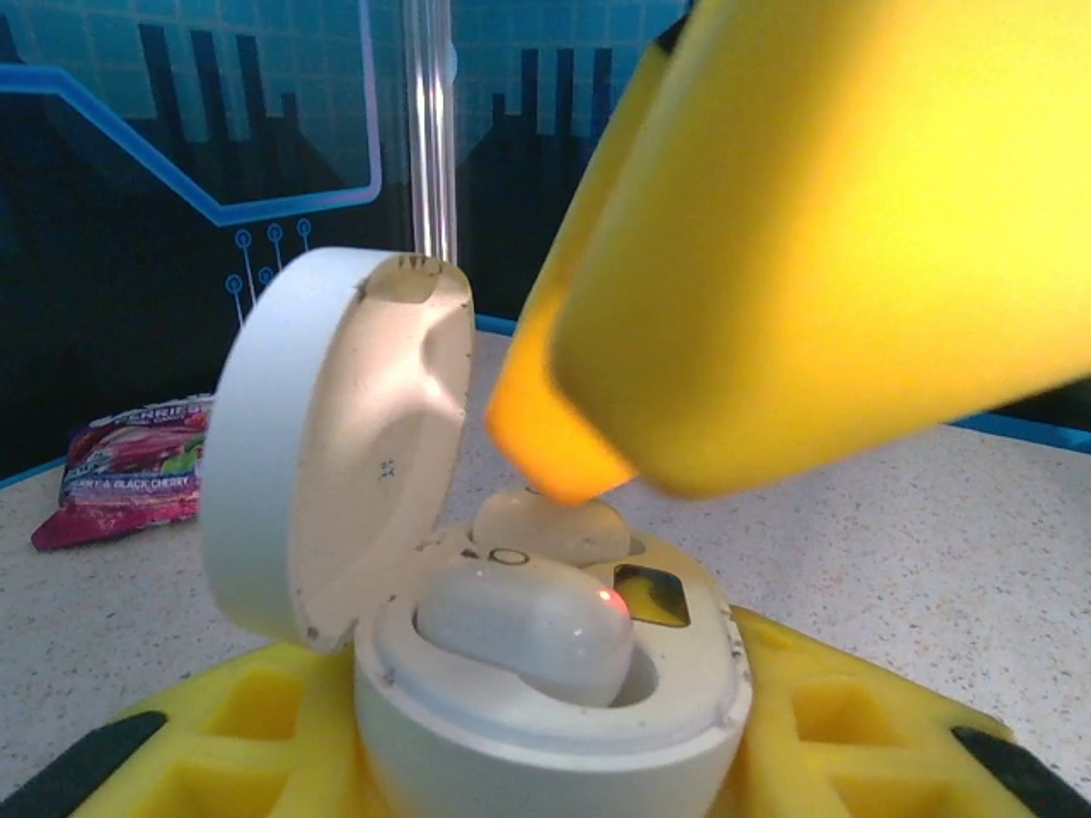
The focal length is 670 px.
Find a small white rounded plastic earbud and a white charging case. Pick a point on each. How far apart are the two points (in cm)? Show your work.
Small white rounded plastic earbud: at (517, 612), depth ≈ 6.0 cm
White charging case: at (338, 413), depth ≈ 5.7 cm
Difference in the image plane ≈ 2.4 cm
Depth difference = 6.0 - 5.7 = 0.3 cm
Straight-line distance = sqrt(difference in the image plane^2 + depth difference^2) = sqrt(2.4^2 + 0.3^2) = 2.4 cm
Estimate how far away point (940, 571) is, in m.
0.388
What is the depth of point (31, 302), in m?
0.474
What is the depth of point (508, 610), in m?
0.060
